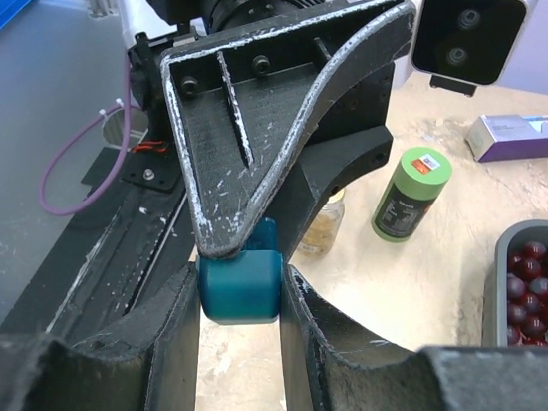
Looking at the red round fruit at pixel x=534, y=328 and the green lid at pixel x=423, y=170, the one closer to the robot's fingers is the green lid.
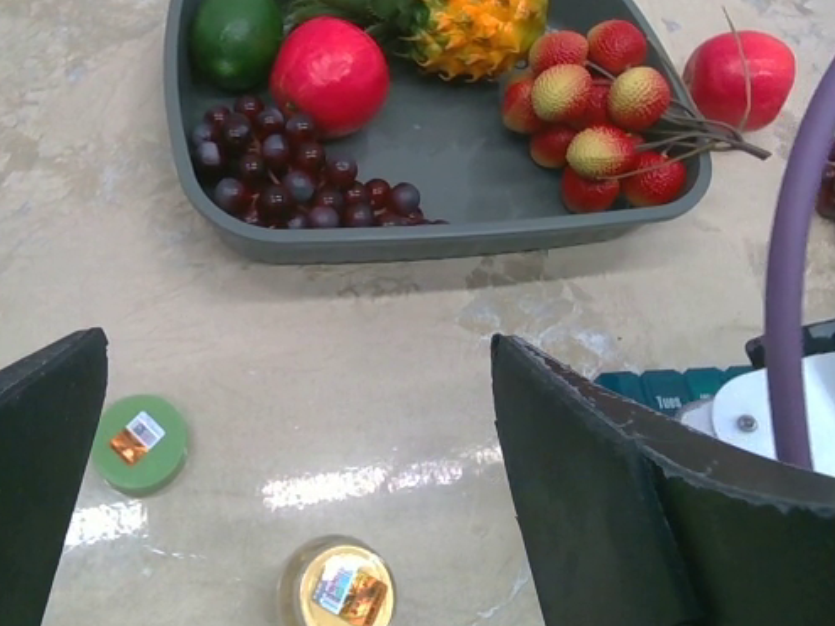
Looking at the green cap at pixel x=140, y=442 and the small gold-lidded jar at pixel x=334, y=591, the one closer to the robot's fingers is the small gold-lidded jar.
